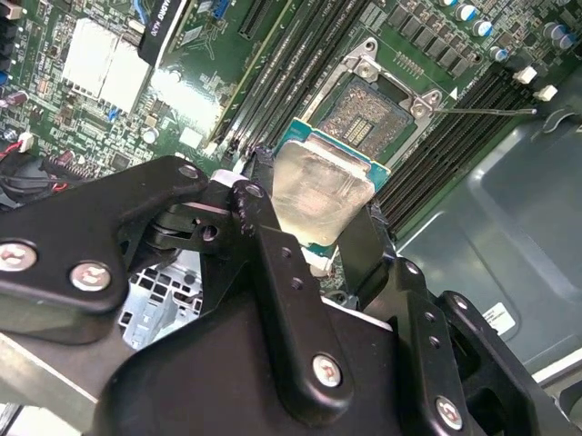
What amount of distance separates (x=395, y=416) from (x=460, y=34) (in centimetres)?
22.6

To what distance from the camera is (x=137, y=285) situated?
308 millimetres

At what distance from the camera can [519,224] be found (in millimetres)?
215

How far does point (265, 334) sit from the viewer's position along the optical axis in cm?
7.0

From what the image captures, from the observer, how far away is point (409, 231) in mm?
296

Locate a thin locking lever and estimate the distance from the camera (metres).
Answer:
(490, 110), 0.239 metres

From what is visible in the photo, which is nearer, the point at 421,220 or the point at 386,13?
the point at 386,13

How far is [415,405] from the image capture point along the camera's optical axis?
6.6cm

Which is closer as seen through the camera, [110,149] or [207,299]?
[207,299]

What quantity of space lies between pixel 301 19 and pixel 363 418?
0.696ft

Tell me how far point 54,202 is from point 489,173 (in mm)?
269

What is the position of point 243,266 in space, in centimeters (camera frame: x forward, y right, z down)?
(9.0, -1.1, 1.3)

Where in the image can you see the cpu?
(319, 193)

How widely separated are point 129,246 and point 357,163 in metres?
0.091

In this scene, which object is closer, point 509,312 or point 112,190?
point 112,190

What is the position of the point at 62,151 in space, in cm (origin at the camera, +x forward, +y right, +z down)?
(25.9, -16.4, -4.7)

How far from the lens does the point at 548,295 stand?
18.0 cm

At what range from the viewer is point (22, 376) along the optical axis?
2.19 inches

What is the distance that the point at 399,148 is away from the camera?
25.6cm
